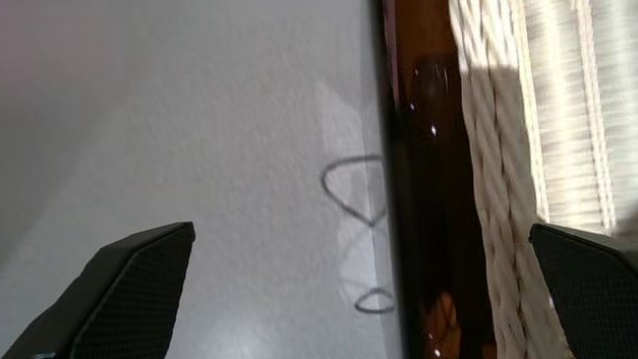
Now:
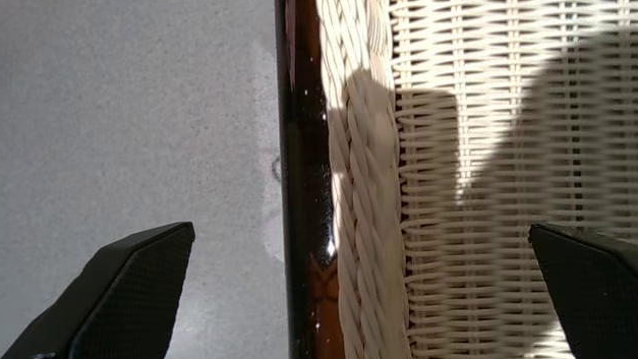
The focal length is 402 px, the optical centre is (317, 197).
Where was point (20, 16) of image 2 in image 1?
[101, 77]
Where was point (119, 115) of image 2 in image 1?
[191, 164]
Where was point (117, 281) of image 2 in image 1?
on the gripper
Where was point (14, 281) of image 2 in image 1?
hidden
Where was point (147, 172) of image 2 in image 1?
[219, 218]
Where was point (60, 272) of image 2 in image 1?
hidden
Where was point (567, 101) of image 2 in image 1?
out of view
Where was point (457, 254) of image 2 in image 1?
hidden
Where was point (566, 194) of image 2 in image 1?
out of view
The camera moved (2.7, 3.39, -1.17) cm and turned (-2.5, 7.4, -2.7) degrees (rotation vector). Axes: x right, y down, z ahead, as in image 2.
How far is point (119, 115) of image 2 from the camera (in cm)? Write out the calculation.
In image 1: (191, 164)
Lens distortion: small
Without the rotation = (191, 164) rotated by (2.5, -7.4, 2.7) degrees = (133, 137)
Shift in y = 137 − 115 = 22 px
Pixels from centre = 137 − 197 = -60 px
Depth = (focal length × move down − pixels from centre × move ahead) ÷ shift = (402 × 3.39 − (-60) × (-1.17)) ÷ 22 = (1362.78 − 70.2) ÷ 22 = 1292.58 ÷ 22 = 58.8 cm
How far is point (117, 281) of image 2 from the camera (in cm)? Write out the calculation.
In image 1: it moves with the camera, so can't triangulate
Depth ≈ 7.6 cm
